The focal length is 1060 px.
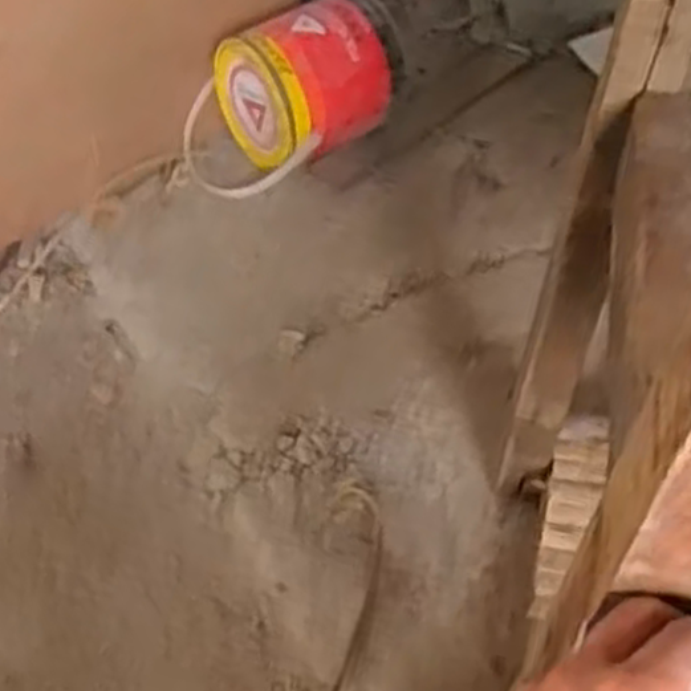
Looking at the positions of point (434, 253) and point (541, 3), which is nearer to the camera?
point (434, 253)

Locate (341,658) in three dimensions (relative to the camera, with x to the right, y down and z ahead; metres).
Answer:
(-0.003, 0.251, 0.836)

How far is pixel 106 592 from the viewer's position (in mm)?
899

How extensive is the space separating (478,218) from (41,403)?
1.667 feet

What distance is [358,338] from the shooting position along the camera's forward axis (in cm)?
106.5

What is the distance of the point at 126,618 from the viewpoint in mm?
884

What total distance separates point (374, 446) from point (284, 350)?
0.138 meters

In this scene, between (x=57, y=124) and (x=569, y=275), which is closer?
(x=569, y=275)

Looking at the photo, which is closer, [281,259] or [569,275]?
[569,275]

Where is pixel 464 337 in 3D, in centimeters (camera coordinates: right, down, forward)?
(11.6, -0.6, 106.6)

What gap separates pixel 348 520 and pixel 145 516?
0.619 feet

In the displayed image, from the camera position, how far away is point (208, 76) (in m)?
1.227

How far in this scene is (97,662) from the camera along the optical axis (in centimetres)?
85.8

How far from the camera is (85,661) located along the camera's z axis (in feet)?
2.812

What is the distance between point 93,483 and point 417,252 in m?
0.422

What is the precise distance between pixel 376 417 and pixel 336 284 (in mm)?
172

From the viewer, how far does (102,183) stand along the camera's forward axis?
118.9 cm

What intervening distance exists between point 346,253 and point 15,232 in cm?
36.6

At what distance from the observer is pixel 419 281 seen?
1121 mm

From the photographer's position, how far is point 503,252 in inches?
45.28

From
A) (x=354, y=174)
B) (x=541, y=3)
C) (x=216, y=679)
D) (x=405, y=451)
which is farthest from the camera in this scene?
(x=541, y=3)

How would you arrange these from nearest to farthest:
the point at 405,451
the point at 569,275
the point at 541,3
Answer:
the point at 569,275 → the point at 405,451 → the point at 541,3

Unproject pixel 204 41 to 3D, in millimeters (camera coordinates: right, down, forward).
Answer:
(-160, -340, 1222)
